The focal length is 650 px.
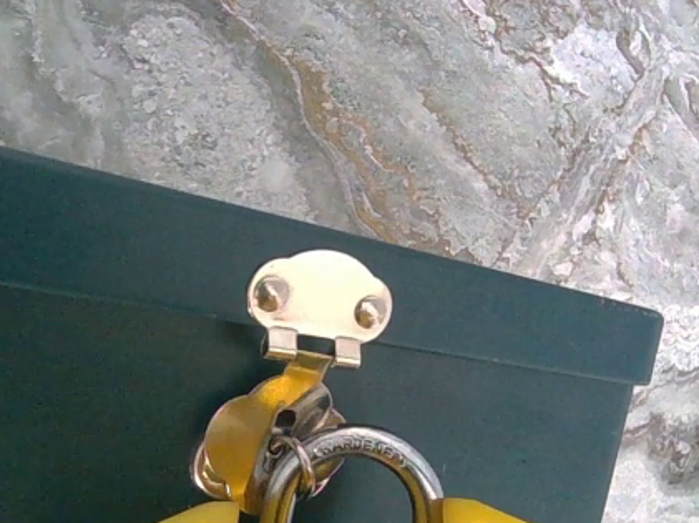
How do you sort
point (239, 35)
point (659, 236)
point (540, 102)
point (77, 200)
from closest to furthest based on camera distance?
point (77, 200) → point (239, 35) → point (540, 102) → point (659, 236)

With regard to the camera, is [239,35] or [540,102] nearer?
[239,35]

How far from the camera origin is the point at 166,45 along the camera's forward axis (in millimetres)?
206

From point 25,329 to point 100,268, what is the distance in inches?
0.50

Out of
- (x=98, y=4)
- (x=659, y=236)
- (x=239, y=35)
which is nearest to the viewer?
(x=98, y=4)

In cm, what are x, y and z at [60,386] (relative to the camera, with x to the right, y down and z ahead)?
(-3.7, 1.6, 8.0)

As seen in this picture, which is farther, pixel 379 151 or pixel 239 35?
pixel 379 151

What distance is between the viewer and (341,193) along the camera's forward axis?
241mm

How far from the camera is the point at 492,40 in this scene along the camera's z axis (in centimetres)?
27.2

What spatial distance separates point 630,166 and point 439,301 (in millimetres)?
262

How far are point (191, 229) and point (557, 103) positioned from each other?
0.248 meters

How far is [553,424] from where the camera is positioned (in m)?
0.113

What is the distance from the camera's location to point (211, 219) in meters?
0.080

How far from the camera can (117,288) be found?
76mm

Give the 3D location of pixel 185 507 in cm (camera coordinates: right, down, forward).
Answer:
(-2.4, 3.5, 9.1)

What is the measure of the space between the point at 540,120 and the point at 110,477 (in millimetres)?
249

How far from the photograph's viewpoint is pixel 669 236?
1.110 ft

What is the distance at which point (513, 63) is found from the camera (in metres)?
0.278

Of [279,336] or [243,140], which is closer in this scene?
[279,336]

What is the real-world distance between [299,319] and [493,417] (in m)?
0.042

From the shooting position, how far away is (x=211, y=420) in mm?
87

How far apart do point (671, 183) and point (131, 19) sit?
0.268 m

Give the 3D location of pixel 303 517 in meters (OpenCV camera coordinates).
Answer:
(-0.007, 0.037, 0.092)
